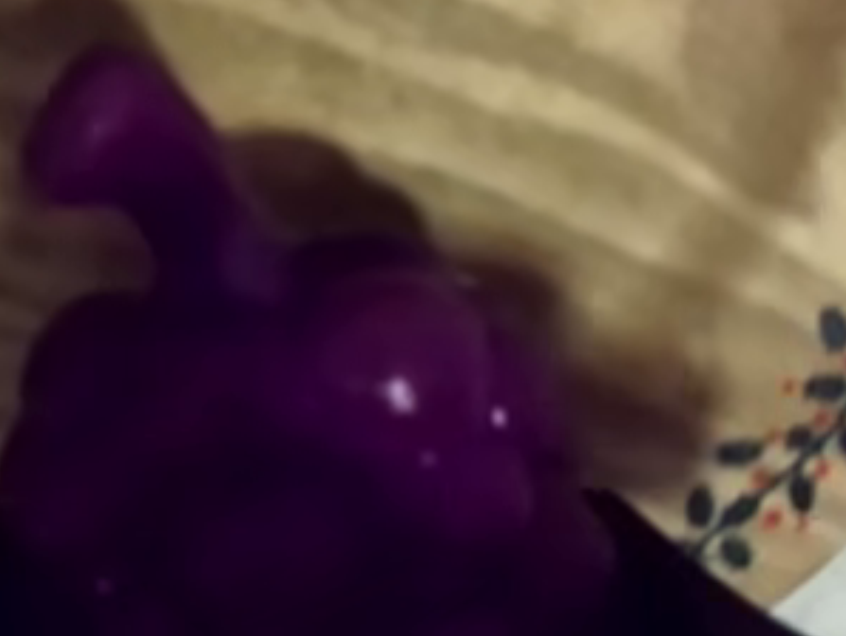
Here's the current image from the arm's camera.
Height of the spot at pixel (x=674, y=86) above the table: 0.0 cm
